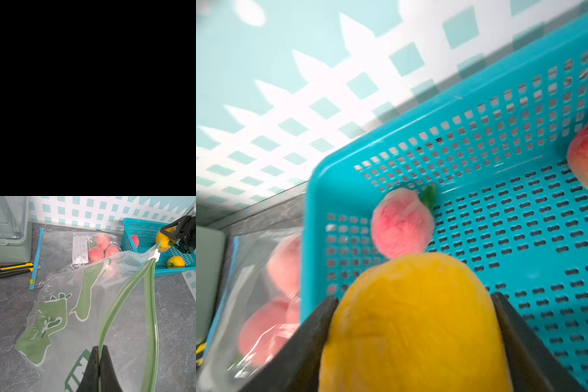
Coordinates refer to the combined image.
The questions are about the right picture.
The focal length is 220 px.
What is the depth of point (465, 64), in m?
0.255
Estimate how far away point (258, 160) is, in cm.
36.9
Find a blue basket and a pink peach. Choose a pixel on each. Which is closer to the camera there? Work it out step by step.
Blue basket: at (476, 118), depth ~ 18.9 cm
Pink peach: at (401, 222), depth ~ 20.9 cm
Compare the depths: 18.9 < 20.9
Closer to the camera: blue basket
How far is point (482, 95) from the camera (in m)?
0.173
